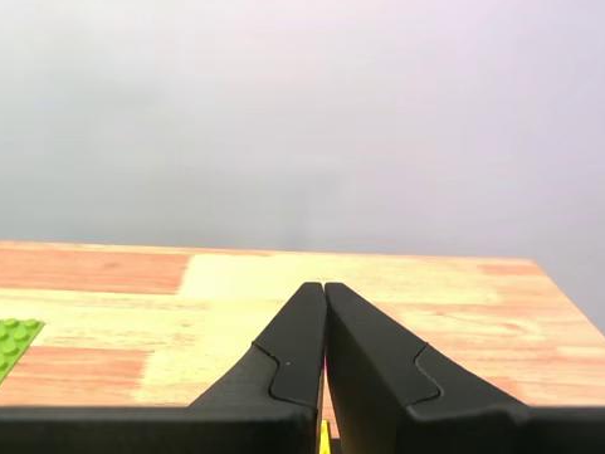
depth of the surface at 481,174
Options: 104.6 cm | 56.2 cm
104.6 cm
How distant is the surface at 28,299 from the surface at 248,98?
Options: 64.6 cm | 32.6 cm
64.6 cm
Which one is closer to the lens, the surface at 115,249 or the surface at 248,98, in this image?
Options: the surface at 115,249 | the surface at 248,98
the surface at 115,249
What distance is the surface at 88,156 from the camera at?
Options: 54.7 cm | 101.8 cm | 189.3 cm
101.8 cm
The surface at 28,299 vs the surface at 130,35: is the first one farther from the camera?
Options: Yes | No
No
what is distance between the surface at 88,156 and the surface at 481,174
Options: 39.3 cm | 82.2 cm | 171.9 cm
82.2 cm
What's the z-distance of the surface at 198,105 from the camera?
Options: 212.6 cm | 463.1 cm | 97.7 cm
97.7 cm
